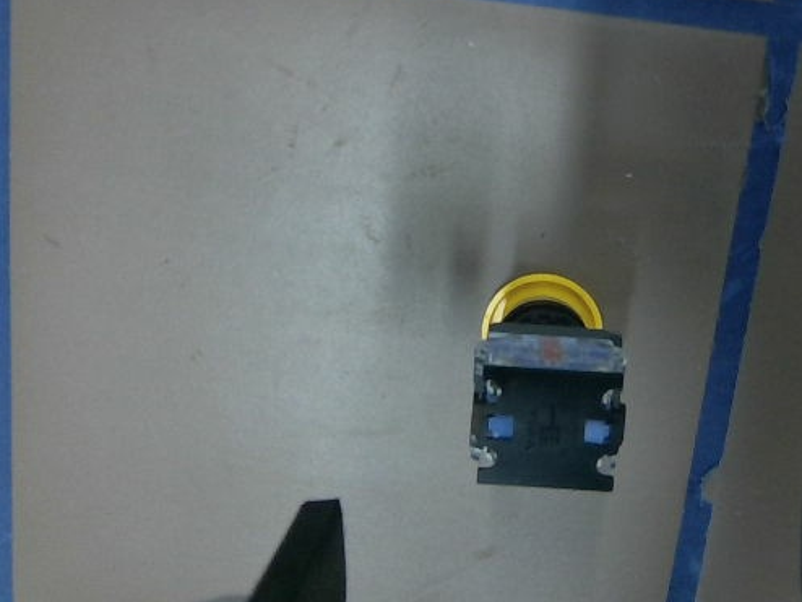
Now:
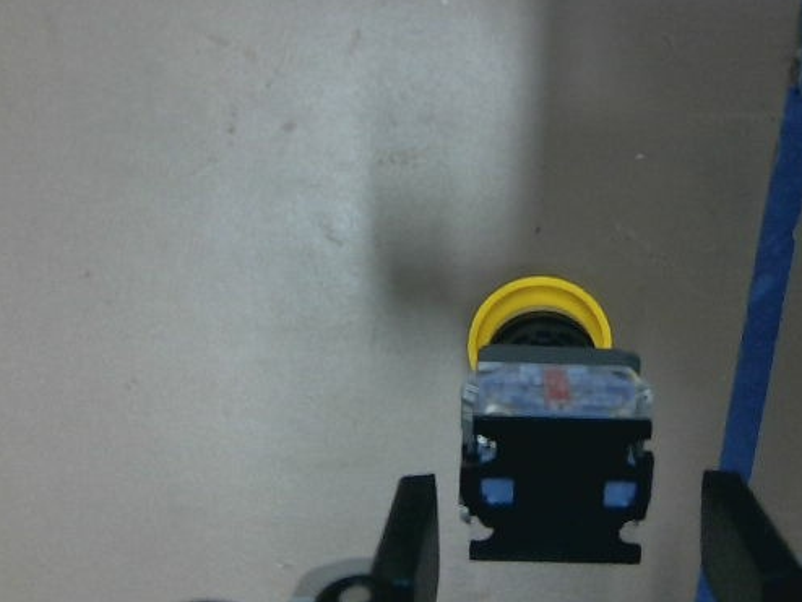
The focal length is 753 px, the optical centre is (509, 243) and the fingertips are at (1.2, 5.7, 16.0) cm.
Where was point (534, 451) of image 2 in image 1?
[531, 395]
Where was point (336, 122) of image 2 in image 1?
[379, 140]
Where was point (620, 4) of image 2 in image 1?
[615, 49]
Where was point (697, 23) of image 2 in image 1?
[678, 66]
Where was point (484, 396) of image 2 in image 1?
[493, 354]
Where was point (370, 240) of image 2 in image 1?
[402, 240]
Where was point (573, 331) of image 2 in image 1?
[569, 317]
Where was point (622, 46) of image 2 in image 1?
[616, 84]
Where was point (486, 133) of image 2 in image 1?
[501, 153]
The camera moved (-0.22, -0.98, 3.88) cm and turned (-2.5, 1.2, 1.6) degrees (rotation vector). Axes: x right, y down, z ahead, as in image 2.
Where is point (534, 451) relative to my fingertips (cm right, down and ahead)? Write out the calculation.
Match in image 1: (531, 395)
Lens distortion: small
With the camera's turn undone = (531, 395) rotated by (2.5, -1.2, -1.6) degrees = (519, 361)
Disparity in y = 361 - 451 = -90 px
Pixels from centre = 361 - 243 = 118 px
Depth = (focal length * move down - pixels from centre * move ahead) / disparity = (753 * (-0.98) - 118 * 3.88) / (-90) = (-737.94 - 457.84) / (-90) = -1195.78 / (-90) = 13.3 cm
Right of the camera = (x - centre x) * depth / focal length = (534 - 509) * 13.3 / 753 = 0.4 cm
Down from the camera = (y - centre y) * depth / focal length = (451 - 243) * 13.3 / 753 = 3.7 cm
Offset = (right, down, depth) - fingertips = (0.4, 3.7, 13.3) - (1.2, 5.7, 16.0) = (-0.8, -2.0, -2.7) cm
Is that point where the fingertips would close? no
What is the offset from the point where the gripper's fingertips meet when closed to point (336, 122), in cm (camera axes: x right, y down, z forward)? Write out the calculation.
Match in image 1: (379, 140)
Lens distortion: small
With the camera's turn undone = (379, 140) rotated by (2.5, -1.2, -1.6) degrees = (358, 110)
Disparity in x = 358 - 336 = 22 px
Pixels from centre = 358 - 509 = -151 px
Depth = (focal length * move right - pixels from centre * move ahead) / disparity = (753 * (-0.22) - (-151) * 3.88) / 22 = (-165.66 - (-585.88)) / 22 = 420.22 / 22 = 19.1 cm
Right of the camera = (x - centre x) * depth / focal length = (336 - 509) * 19.1 / 753 = -4.4 cm
Down from the camera = (y - centre y) * depth / focal length = (122 - 243) * 19.1 / 753 = -3.1 cm
Offset = (right, down, depth) - fingertips = (-4.4, -3.1, 19.1) - (1.2, 5.7, 16.0) = (-5.6, -8.8, 3.1) cm
Is that point where the fingertips would close? no
